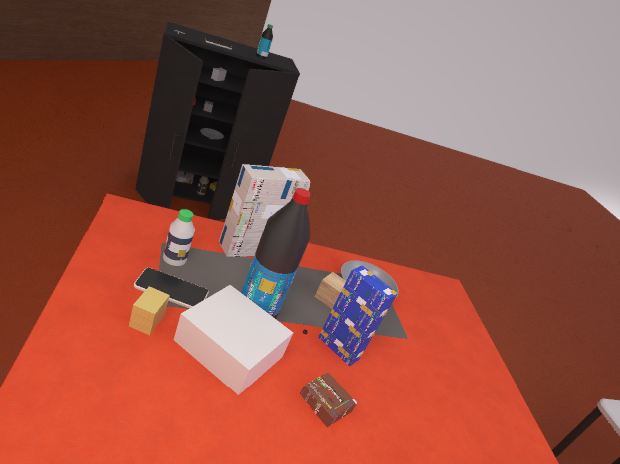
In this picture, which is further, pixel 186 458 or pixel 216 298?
pixel 216 298

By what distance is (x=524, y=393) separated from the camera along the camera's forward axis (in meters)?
2.513

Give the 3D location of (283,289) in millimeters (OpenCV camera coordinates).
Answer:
(-54, 113, 944)

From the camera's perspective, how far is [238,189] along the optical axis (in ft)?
3.624

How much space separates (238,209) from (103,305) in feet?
1.186

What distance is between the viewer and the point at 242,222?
43.81 inches

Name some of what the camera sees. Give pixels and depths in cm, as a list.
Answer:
- bottle [279,254]: 88.9 cm
- phone [171,286]: 99.5 cm
- box [232,338]: 85.2 cm

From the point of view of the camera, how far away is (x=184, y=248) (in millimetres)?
1047

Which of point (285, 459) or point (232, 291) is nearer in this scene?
point (285, 459)

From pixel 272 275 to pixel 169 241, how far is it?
0.892 ft

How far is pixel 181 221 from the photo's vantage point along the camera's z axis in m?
1.020

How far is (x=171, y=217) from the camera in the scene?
3.993 ft

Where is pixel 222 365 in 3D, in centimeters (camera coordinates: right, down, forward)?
(-15.4, 23.3, 84.0)

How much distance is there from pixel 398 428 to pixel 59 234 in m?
1.955

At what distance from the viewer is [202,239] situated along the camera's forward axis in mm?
1183

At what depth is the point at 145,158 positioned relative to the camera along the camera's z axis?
8.771ft

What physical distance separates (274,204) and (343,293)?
285 millimetres
